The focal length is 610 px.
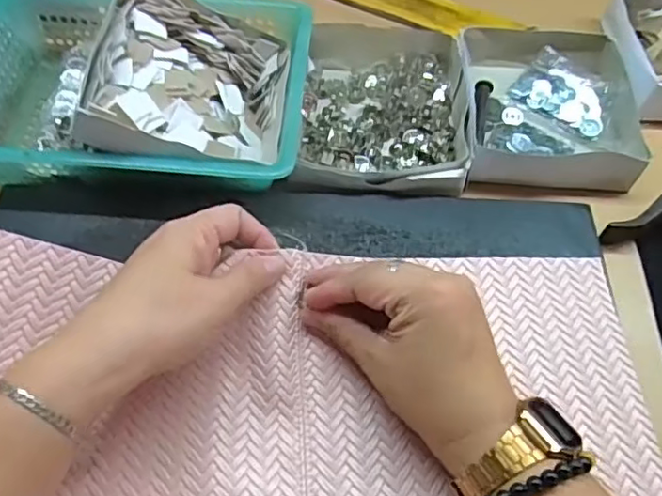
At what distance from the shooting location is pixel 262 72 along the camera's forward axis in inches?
18.62

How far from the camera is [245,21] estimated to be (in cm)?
46.6

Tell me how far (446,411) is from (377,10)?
0.389 metres

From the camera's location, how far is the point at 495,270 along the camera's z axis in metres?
0.390

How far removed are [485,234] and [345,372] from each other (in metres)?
0.138

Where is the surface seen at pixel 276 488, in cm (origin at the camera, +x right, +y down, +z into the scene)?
(-2.8, 12.6, 31.6)

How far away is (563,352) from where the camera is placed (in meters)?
0.364

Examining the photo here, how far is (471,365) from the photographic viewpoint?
0.299 meters

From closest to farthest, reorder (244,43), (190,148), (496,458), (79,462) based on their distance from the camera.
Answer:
(496,458) < (79,462) < (190,148) < (244,43)

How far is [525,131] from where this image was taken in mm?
483

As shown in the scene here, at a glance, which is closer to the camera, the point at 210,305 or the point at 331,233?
the point at 210,305

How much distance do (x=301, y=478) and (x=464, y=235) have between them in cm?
18.8

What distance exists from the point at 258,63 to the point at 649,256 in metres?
0.320

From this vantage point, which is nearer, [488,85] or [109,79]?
[109,79]

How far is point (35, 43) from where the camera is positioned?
0.491 meters

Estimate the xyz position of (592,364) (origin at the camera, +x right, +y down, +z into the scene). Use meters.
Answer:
(0.156, 0.070, 0.361)

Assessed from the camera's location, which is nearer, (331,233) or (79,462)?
(79,462)

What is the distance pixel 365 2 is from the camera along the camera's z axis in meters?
0.555

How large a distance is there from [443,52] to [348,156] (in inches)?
4.95

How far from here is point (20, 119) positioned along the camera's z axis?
1.553ft

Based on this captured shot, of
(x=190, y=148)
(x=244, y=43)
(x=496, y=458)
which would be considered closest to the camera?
(x=496, y=458)

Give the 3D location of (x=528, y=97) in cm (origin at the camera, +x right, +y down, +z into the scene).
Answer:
(16.1, -12.3, 49.4)

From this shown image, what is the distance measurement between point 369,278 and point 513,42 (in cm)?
29.2
